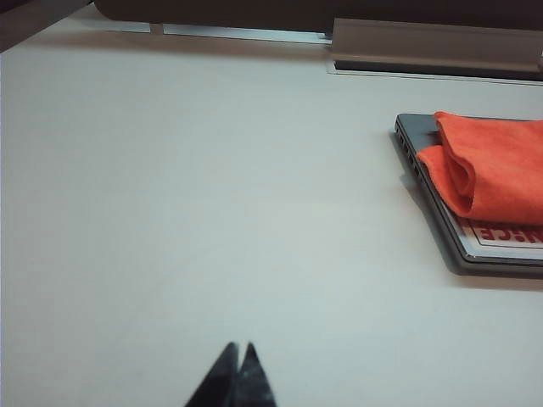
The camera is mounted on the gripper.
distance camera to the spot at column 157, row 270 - 27 centimetres
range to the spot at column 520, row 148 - 36 centimetres
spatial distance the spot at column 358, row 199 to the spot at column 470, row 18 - 53 centimetres
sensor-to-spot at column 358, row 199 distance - 35 centimetres
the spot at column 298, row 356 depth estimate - 22 centimetres
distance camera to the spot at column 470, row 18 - 67 centimetres
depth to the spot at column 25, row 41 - 66 centimetres
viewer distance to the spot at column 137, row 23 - 74 centimetres
